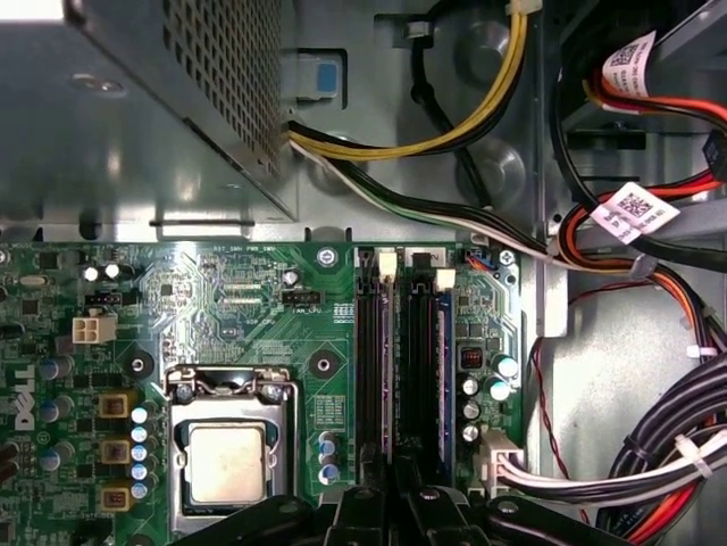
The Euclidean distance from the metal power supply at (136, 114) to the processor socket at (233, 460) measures 15cm.
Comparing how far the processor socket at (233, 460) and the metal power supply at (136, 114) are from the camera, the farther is the processor socket.
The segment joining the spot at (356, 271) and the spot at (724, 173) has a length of 12cm.
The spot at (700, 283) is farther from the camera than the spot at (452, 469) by 3cm.
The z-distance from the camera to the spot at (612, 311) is 20cm.
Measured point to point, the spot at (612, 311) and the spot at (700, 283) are 4cm apart.
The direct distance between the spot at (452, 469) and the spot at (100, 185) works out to 15cm.
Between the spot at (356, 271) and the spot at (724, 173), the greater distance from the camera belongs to the spot at (356, 271).
